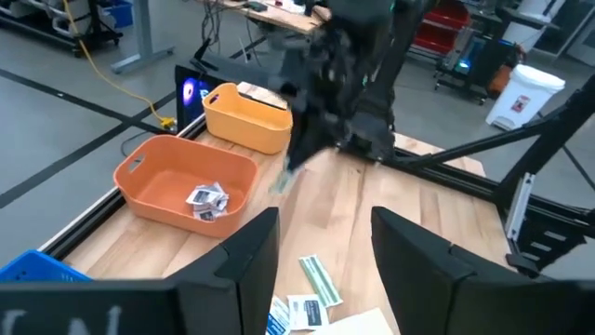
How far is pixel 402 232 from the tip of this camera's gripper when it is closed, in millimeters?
32

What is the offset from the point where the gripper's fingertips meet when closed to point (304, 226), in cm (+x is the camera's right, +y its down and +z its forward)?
(-0.2, 8.4, 44.3)

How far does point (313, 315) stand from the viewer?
1.408ft

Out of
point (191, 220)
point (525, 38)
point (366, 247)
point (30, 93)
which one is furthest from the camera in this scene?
point (525, 38)

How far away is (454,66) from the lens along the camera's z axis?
142.21 inches

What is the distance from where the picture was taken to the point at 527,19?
10.267 ft

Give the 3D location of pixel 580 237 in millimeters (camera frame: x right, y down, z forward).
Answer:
(668, 161, 710)

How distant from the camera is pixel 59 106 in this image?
1.947 metres

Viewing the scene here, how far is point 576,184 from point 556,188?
0.324 meters

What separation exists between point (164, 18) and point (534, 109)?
4058 mm

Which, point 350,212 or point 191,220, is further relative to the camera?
point 350,212

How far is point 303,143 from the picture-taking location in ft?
1.178

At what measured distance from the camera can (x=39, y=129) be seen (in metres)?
1.749

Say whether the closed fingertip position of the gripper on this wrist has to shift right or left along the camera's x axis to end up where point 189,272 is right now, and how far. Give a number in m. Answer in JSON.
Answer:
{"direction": "left", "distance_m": 0.033}

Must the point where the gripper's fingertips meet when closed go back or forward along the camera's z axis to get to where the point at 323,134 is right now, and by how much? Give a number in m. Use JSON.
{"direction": "forward", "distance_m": 0.251}

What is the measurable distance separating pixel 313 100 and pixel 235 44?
3.135 metres

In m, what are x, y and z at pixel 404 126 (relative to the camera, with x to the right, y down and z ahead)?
(0.962, -0.404, 2.756)

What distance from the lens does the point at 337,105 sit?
33.7 centimetres

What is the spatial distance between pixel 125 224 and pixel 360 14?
17.82 inches

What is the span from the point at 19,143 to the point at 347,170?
1901 millimetres

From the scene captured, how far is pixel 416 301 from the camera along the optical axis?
0.242 feet

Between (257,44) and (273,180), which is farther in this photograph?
(257,44)

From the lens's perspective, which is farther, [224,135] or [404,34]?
[224,135]

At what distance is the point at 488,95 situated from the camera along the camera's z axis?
3.648 m

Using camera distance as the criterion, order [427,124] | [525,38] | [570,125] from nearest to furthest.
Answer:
[570,125], [427,124], [525,38]

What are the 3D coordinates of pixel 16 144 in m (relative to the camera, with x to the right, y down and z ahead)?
(-1.548, -0.139, 1.626)

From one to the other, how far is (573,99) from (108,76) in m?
2.756
